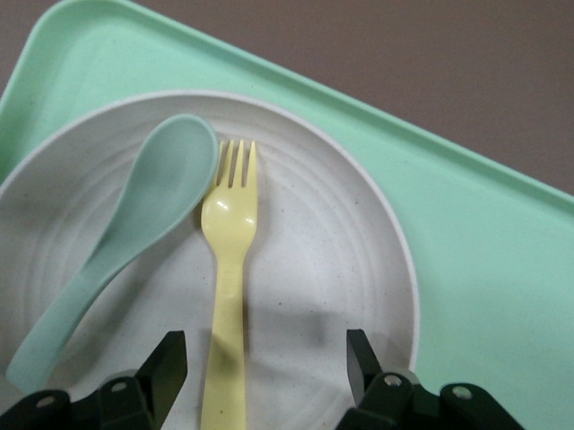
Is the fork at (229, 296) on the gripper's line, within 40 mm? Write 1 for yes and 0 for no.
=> 1
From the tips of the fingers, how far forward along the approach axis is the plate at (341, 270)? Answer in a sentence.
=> The plate at (341, 270) lies ahead of the gripper tips, along the gripper axis, by 1.1 cm.
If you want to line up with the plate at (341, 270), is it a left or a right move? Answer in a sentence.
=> With respect to the fingers, the plate at (341, 270) is located on the right.
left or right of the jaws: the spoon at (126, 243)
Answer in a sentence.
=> Aligning the TCP with the spoon at (126, 243) requires a shift to the left.
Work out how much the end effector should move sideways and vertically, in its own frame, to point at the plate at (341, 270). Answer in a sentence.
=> The in-plane displacement from the gripper axis to the plate at (341, 270) amounts to 3.6 cm right and 3.2 cm up.
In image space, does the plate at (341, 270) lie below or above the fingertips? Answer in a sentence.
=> The plate at (341, 270) appears above the fingertips in the image.
